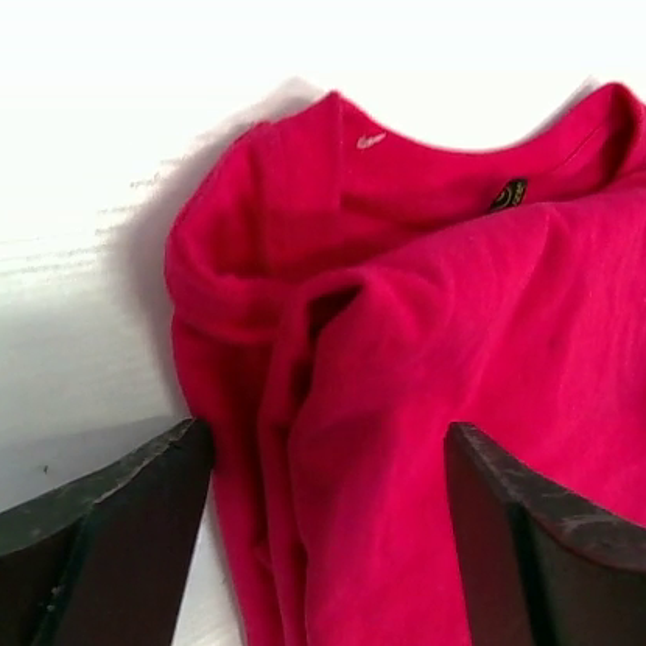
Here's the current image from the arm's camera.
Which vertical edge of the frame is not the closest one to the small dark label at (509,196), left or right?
left
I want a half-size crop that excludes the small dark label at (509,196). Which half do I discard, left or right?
right
